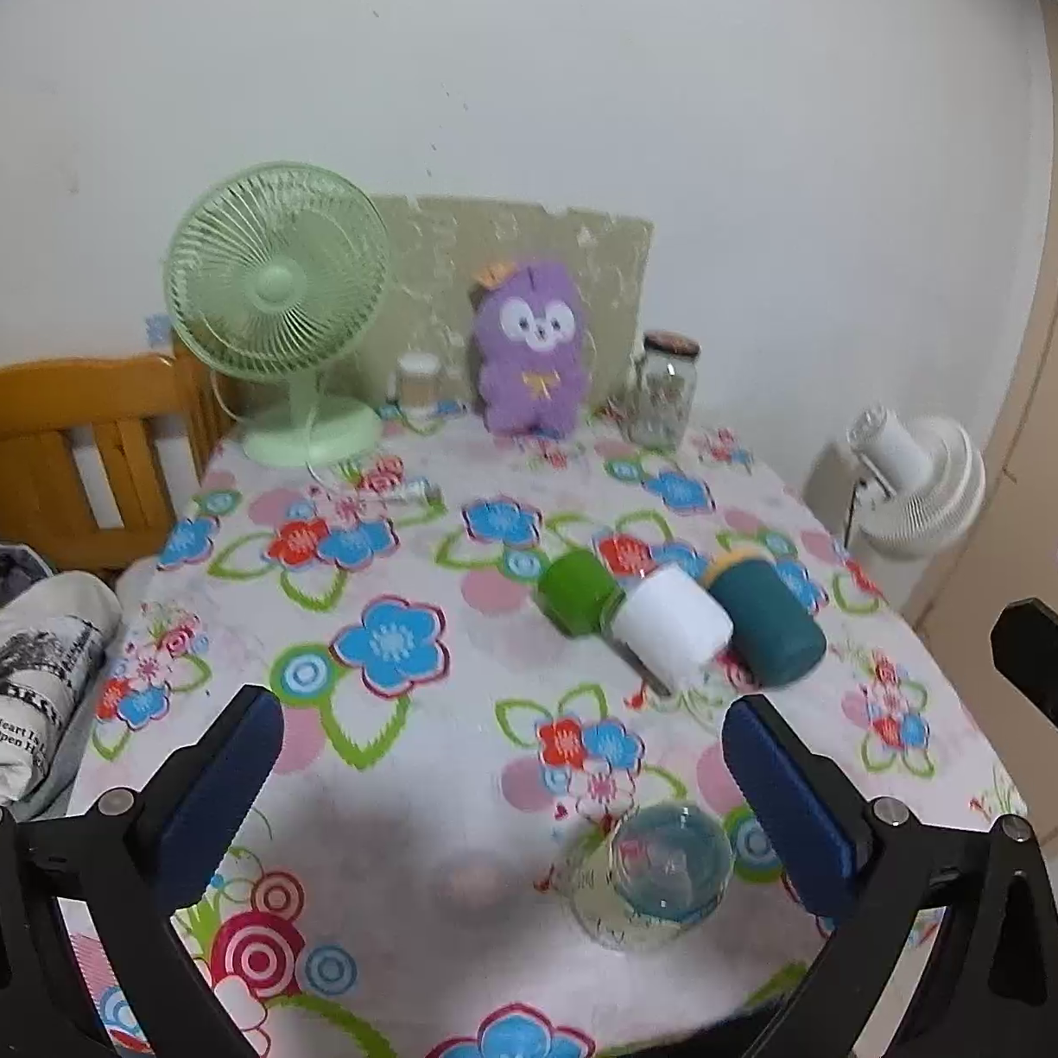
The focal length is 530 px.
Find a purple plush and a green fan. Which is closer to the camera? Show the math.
Purple plush: pixel (535, 381), depth ~ 61.7 cm
Green fan: pixel (275, 272), depth ~ 39.1 cm
Depths: 39.1 < 61.7
Closer: green fan
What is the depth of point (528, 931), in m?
0.22
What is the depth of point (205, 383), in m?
0.59
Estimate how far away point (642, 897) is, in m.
0.18
